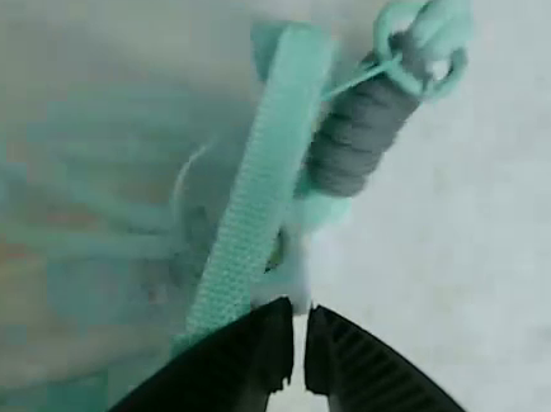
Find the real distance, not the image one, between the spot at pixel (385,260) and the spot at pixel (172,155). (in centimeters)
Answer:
6.4 centimetres
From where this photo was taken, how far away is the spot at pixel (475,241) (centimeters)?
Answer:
15.7 centimetres
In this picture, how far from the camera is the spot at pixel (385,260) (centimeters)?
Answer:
15.8 centimetres
